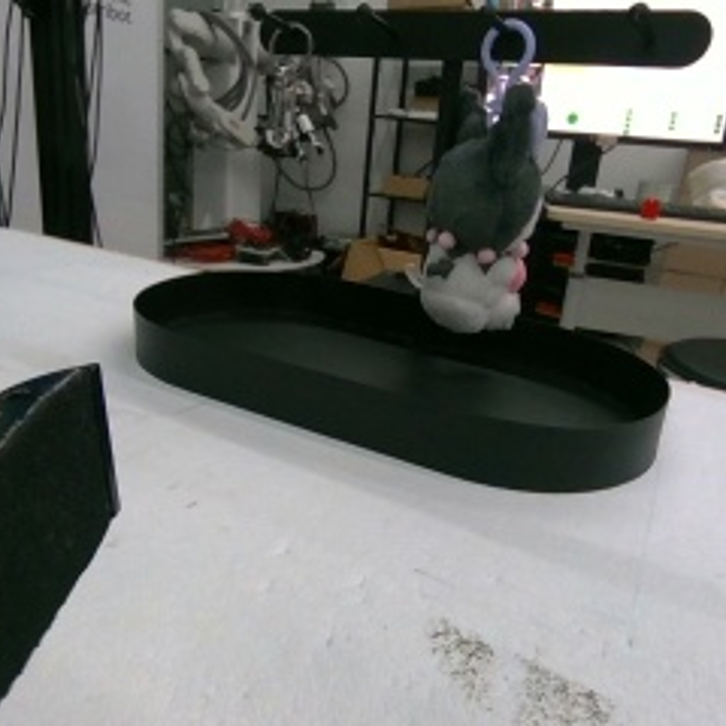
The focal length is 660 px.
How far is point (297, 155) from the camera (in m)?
3.190
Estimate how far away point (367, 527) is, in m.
0.231
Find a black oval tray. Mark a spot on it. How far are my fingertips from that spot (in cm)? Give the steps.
Where the fingertips would meet: pixel (406, 400), depth ~ 11.2 cm
Black oval tray: pixel (524, 437), depth ~ 25.6 cm
Ahead = object depth - fingertip depth = 25.6 - 11.2 = 14.4 cm
Right of the fingertips ~ 5.8 cm
Down from the fingertips ~ 2.3 cm
Distance = sqrt(ahead**2 + right**2 + down**2) = sqrt(14.4**2 + 5.8**2 + 2.3**2) = 15.7 cm
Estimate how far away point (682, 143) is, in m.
1.574
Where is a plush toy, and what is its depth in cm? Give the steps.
Position in the image: (485, 186)
Opposite edges: (431, 196), (538, 217)
Size in the image = sqrt((538 - 431)**2 + (217 - 196)**2) = 109 px
True size ~ 5.7 cm
Depth = focal length * true size / size in the image = 660 * 5.7 / 109 = 34.5 cm
